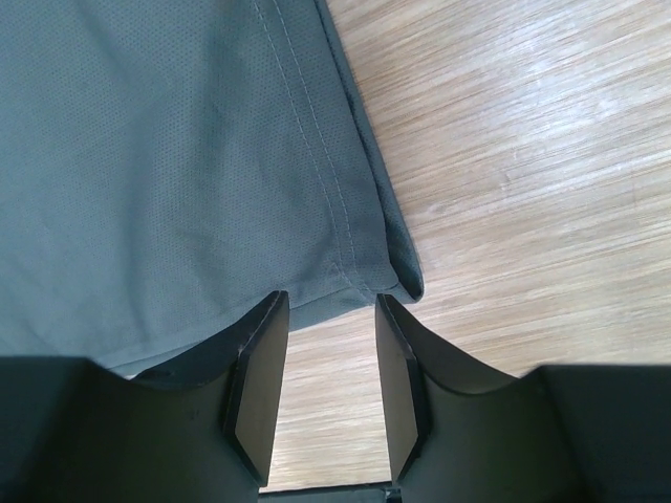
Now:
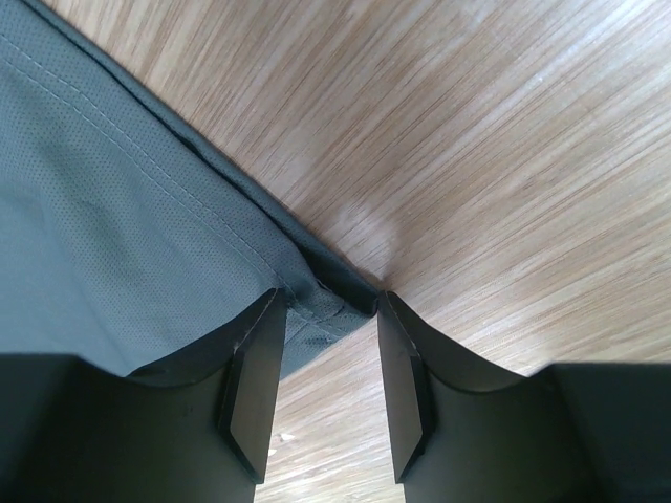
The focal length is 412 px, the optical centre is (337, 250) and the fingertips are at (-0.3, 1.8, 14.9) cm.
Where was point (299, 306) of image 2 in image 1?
[354, 271]
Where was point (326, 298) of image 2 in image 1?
[384, 271]
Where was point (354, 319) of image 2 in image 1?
[401, 296]
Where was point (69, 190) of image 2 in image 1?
[210, 90]
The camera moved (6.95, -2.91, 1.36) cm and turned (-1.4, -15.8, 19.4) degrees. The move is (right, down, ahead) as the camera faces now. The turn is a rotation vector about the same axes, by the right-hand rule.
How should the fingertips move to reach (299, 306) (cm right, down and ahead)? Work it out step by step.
Same point in image 1: (354, 271)
Lens distortion: small
Corrected for the turn = (354, 271) rotated by (1.4, 15.8, -19.4) degrees = (475, 235)
Parallax in x = 475 - 299 = 176 px
Pixels from centre = 475 - 337 = 138 px
Depth = (focal length * move right - pixels from centre * move ahead) / parallax = (412 * 6.95 - 138 * 1.36) / 176 = (2863.4 - 187.68) / 176 = 2675.72 / 176 = 15.2 cm
Right of the camera = (x - centre x) * depth / focal length = (299 - 337) * 15.2 / 412 = -1.4 cm
Down from the camera = (y - centre y) * depth / focal length = (306 - 250) * 15.2 / 412 = 2.1 cm
Offset = (right, down, depth) - fingertips = (-1.4, 2.1, 15.2) - (-0.3, 1.8, 14.9) = (-1.1, 0.3, 0.3) cm
Would closing now pinch that exact spot? yes
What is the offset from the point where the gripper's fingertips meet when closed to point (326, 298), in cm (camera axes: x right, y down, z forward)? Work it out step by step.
Same point in image 1: (384, 271)
Lens distortion: small
Corrected for the turn = (384, 271) rotated by (1.4, 15.8, -19.4) degrees = (507, 224)
Parallax in x = 507 - 326 = 181 px
Pixels from centre = 507 - 337 = 170 px
Depth = (focal length * move right - pixels from centre * move ahead) / parallax = (412 * 6.95 - 170 * 1.36) / 181 = (2863.4 - 231.2) / 181 = 2632.2 / 181 = 14.5 cm
Right of the camera = (x - centre x) * depth / focal length = (326 - 337) * 14.5 / 412 = -0.4 cm
Down from the camera = (y - centre y) * depth / focal length = (298 - 250) * 14.5 / 412 = 1.7 cm
Offset = (right, down, depth) - fingertips = (-0.4, 1.7, 14.5) - (-0.3, 1.8, 14.9) = (-0.1, -0.1, -0.4) cm
Would closing now pinch that exact spot? yes
